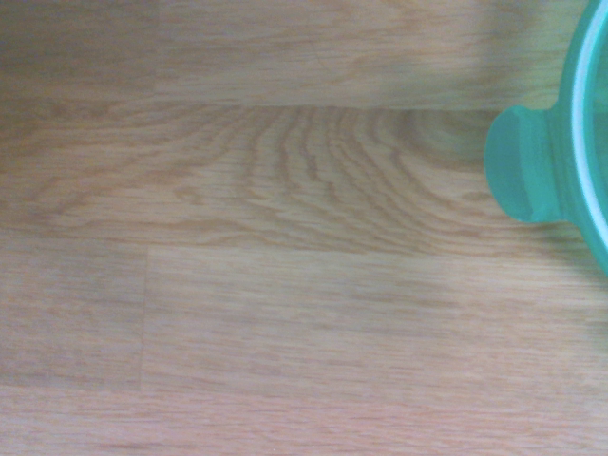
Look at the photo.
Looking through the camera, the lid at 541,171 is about 0.173 metres away.
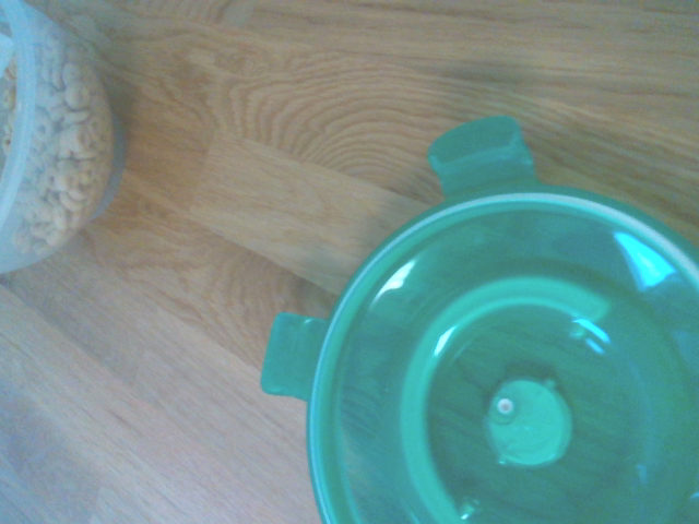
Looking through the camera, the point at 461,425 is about 0.248 metres away.
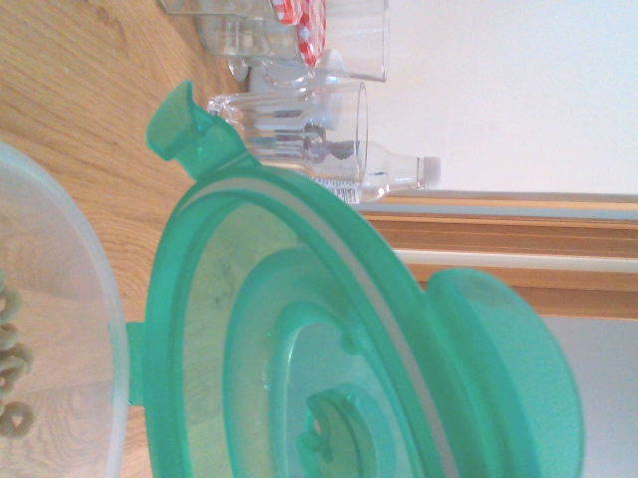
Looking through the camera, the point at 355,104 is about 0.546 metres away.
